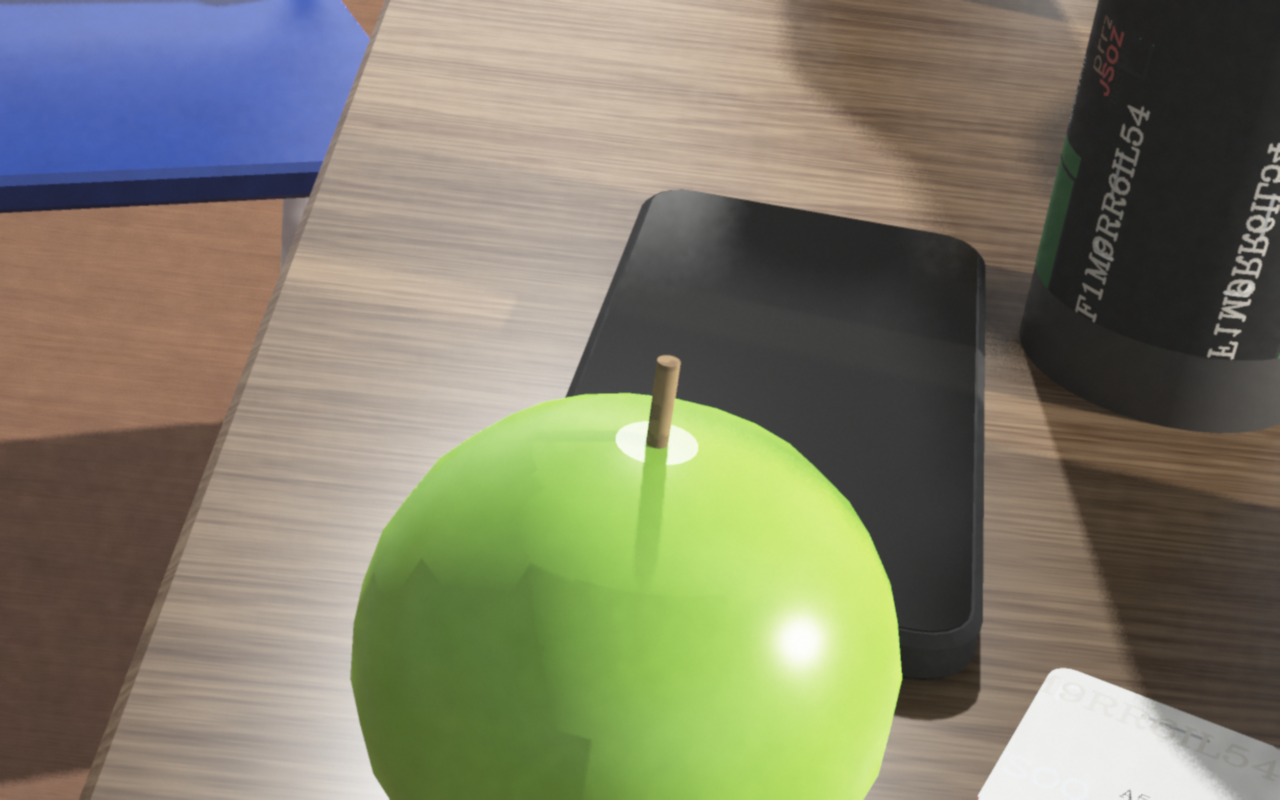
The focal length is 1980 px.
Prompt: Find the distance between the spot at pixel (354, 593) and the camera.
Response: 283 mm.

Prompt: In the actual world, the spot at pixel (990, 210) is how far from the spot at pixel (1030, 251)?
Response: 20 mm.

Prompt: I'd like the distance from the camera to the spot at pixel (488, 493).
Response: 211 mm.

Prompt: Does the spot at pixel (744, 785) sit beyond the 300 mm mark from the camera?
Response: No.

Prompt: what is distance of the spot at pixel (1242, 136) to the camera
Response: 329 mm.

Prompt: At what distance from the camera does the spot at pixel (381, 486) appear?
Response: 308 mm.

